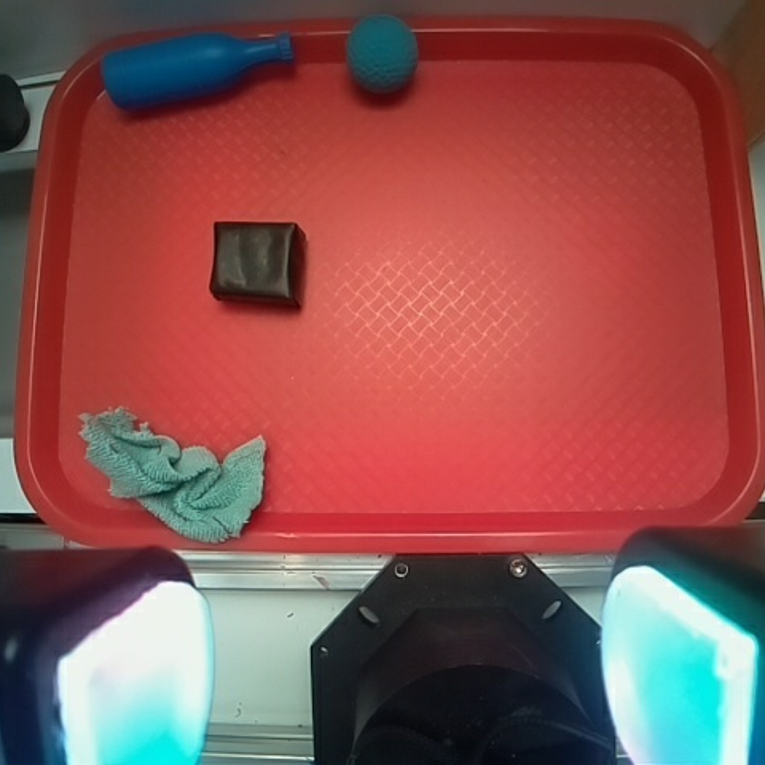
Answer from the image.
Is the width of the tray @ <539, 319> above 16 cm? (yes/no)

yes

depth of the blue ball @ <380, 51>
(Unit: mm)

301 mm

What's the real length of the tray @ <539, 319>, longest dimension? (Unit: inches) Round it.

17 in

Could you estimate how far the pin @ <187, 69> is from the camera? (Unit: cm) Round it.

31 cm

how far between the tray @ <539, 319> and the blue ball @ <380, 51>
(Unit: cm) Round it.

18 cm

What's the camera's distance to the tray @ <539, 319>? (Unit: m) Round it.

0.31 m

